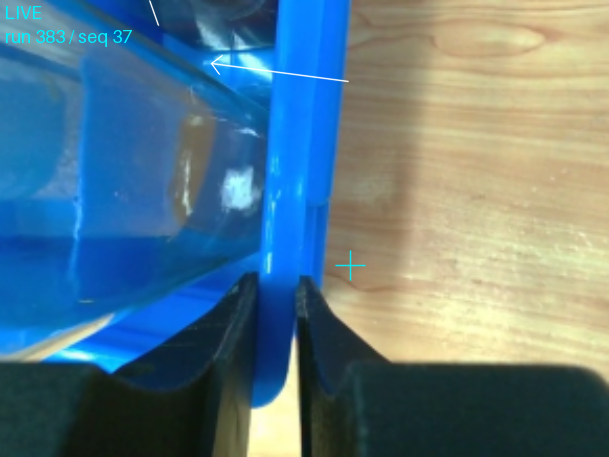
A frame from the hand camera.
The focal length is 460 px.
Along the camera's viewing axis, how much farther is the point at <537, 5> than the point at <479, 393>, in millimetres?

151

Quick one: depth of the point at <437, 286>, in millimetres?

202

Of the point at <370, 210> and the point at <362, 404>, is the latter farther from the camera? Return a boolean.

false

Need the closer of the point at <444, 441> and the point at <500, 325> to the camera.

point at <444, 441>

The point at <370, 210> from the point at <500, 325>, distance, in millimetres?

75

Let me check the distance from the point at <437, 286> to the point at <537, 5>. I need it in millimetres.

122

